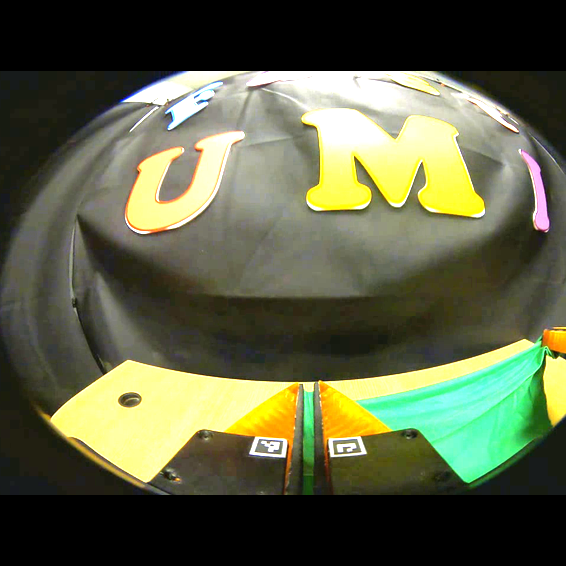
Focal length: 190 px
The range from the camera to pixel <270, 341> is 28.7 cm.
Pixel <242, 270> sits 26.3 cm from the camera.
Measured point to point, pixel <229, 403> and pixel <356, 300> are 25.8 cm apart.
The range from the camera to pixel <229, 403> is 22.1 cm.
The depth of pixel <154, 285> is 30.8 cm.
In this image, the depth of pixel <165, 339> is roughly 32.8 cm.
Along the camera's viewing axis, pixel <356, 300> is 24.8 cm out.
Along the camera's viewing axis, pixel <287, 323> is 27.6 cm out.
